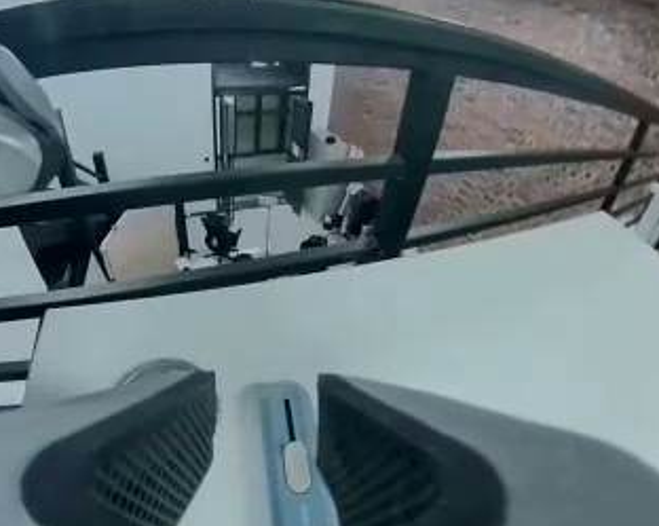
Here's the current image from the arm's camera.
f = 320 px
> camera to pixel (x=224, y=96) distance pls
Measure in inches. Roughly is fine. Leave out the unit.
197
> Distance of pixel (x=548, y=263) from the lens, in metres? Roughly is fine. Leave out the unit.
0.36
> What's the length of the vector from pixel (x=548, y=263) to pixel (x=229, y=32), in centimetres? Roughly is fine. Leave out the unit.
44
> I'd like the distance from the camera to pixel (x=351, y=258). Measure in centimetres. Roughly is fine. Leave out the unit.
63
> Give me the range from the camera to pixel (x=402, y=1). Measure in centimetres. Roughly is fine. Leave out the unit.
380
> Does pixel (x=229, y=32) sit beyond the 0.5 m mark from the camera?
No.
